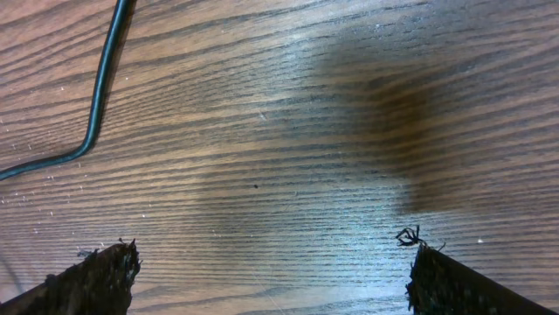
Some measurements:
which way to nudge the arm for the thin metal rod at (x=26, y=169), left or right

left

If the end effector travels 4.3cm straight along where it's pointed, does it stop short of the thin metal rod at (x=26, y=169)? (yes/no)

yes

